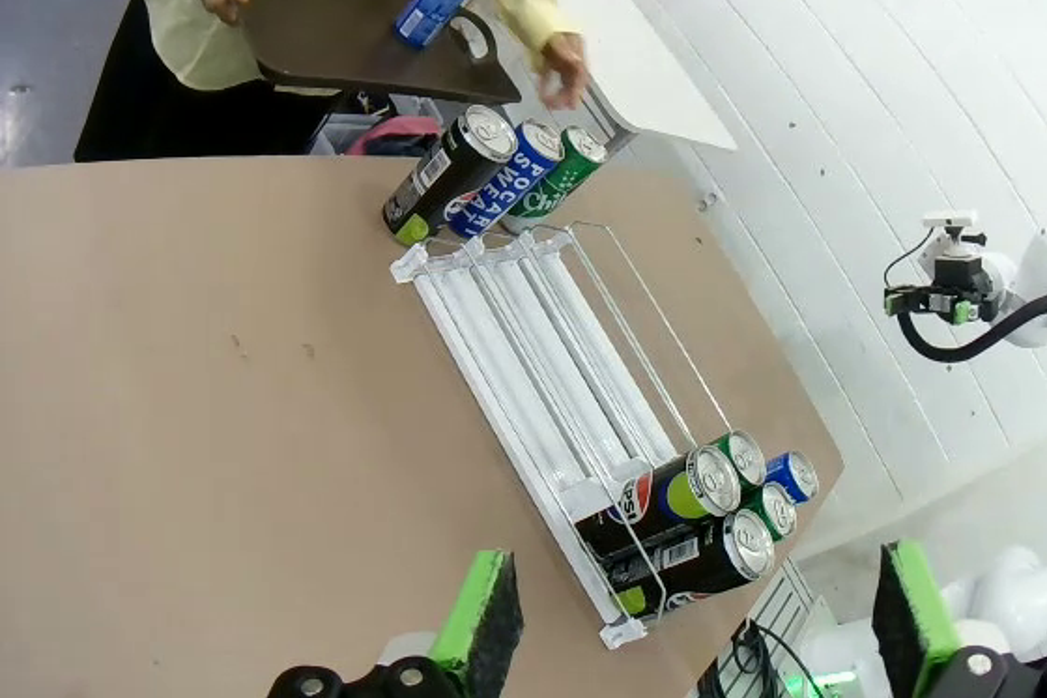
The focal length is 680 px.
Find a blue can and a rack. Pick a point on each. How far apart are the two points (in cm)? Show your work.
Blue can: at (543, 150), depth ≈ 59.1 cm
Rack: at (571, 416), depth ≈ 63.4 cm
Difference across the image ≈ 24.2 cm
Depth difference = 63.4 - 59.1 = 4.3 cm
Straight-line distance = √(difference across the image² + depth difference²) = √(24.2² + 4.3²) = 24.6 cm
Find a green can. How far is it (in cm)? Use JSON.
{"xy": [584, 159], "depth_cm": 65.0}
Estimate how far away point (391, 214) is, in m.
0.579
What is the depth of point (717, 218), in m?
2.120
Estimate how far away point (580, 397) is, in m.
0.659
